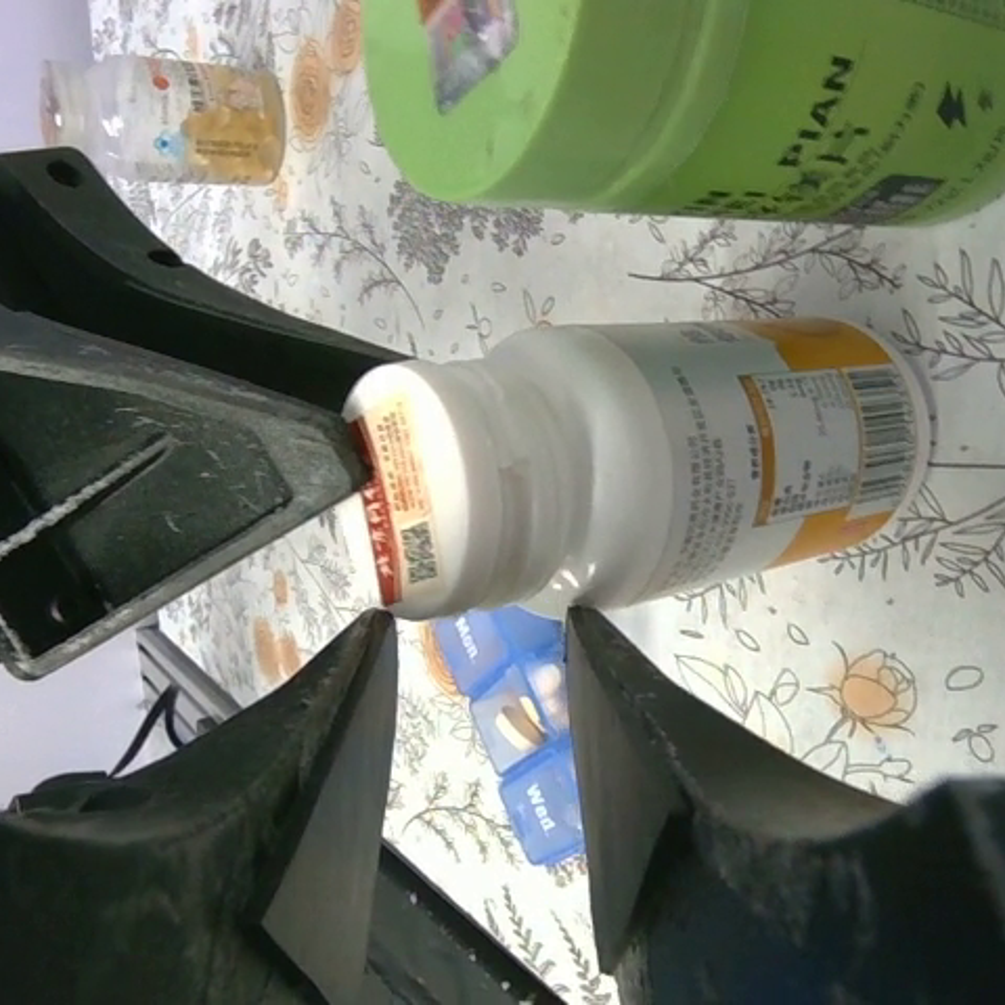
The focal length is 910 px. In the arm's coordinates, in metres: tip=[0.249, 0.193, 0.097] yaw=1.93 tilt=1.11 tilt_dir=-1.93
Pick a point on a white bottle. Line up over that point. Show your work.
White bottle: pixel (616, 465)
Going straight down, the gripper lands at: (481, 624)
Offset right in the image ≈ 0.015 m
Offset up in the image ≈ 0.028 m
Image right, in the arm's axes = (cos(yaw), sin(yaw)) = (cos(1.93), sin(1.93)) = (-0.352, 0.936)
Image up, in the arm's axes = (-sin(yaw), cos(yaw)) = (-0.936, -0.352)
Move = offset right × image right + offset up × image up = 0.015 × (-0.352, 0.936) + 0.028 × (-0.936, -0.352) = (-0.031, 0.004) m
Goal = tip + move = (0.249, 0.193) + (-0.031, 0.004) = (0.218, 0.197) m
Distance to move = √((-0.031)² + 0.004²) = 0.031 m
Lined up before moving (within 0.02 m)? 0.031 ≥ 0.02, so no
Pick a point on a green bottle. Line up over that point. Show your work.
Green bottle: pixel (763, 109)
Going straight down, the gripper lands at: (481, 624)
Offset right in the image ≈ 0.035 m
Offset up in the image ≈ 0.076 m
Image right, in the arm's axes = (cos(yaw), sin(yaw)) = (cos(1.93), sin(1.93)) = (-0.352, 0.936)
Image up, in the arm's axes = (-sin(yaw), cos(yaw)) = (-0.936, -0.352)
Move = offset right × image right + offset up × image up = 0.035 × (-0.352, 0.936) + 0.076 × (-0.936, -0.352) = (-0.083, 0.006) m
Goal = tip + move = (0.249, 0.193) + (-0.083, 0.006) = (0.166, 0.199) m
Distance to move = √((-0.083)² + 0.006²) = 0.083 m
Lined up before moving (within 0.02 m)? 0.083 ≥ 0.02, so no
